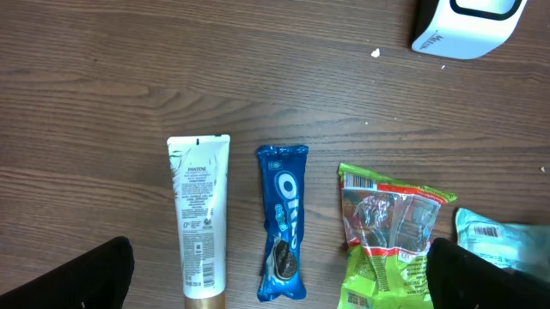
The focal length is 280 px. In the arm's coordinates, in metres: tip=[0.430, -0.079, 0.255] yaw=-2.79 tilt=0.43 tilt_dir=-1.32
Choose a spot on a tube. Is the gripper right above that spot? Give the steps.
Tube: at (198, 153)
Spot straight below the gripper: (265, 178)
Gap right in the picture ≈ -0.082 m
Gap up in the picture ≈ 0.029 m
Picture right, in the arm's axes = (cos(yaw), sin(yaw)) = (cos(-2.79), sin(-2.79)) = (-0.939, -0.344)
Picture up, in the arm's axes = (-sin(yaw), cos(yaw)) = (0.344, -0.939)
Move = gap right × picture right + gap up × picture up = -0.082 × (-0.939, -0.344) + 0.029 × (0.344, -0.939) = (0.087, 0.001) m
Target = tip + move = (0.430, -0.079) + (0.087, 0.001) = (0.517, -0.078) m
Distance to move = √(0.087² + 0.001²) = 0.087 m
Lined up (within 0.02 m)? 0.087 ≥ 0.02, so no
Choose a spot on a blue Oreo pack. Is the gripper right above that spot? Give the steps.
Blue Oreo pack: at (281, 159)
Spot straight below the gripper: (265, 178)
Gap right in the picture ≈ 0.018 m
Gap up in the picture ≈ 0.024 m
Picture right, in the arm's axes = (cos(yaw), sin(yaw)) = (cos(-2.79), sin(-2.79)) = (-0.939, -0.344)
Picture up, in the arm's axes = (-sin(yaw), cos(yaw)) = (0.344, -0.939)
Move = gap right × picture right + gap up × picture up = 0.018 × (-0.939, -0.344) + 0.024 × (0.344, -0.939) = (-0.009, -0.029) m
Target = tip + move = (0.430, -0.079) + (-0.009, -0.029) = (0.421, -0.108) m
Distance to move = √((-0.009)² + (-0.029)²) = 0.030 m
Lined up (within 0.02 m)? 0.030 ≥ 0.02, so no
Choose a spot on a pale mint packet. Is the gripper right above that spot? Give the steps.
Pale mint packet: at (510, 245)
Spot straight below the gripper: (265, 178)
Gap right in the picture ≈ 0.321 m
Gap up in the picture ≈ -0.086 m
Picture right, in the arm's axes = (cos(yaw), sin(yaw)) = (cos(-2.79), sin(-2.79)) = (-0.939, -0.344)
Picture up, in the arm's axes = (-sin(yaw), cos(yaw)) = (0.344, -0.939)
Move = gap right × picture right + gap up × picture up = 0.321 × (-0.939, -0.344) + (-0.086) × (0.344, -0.939) = (-0.331, -0.030) m
Target = tip + move = (0.430, -0.079) + (-0.331, -0.030) = (0.099, -0.109) m
Distance to move = √((-0.331)² + (-0.030)²) = 0.332 m
Lined up (within 0.02 m)? 0.332 ≥ 0.02, so no
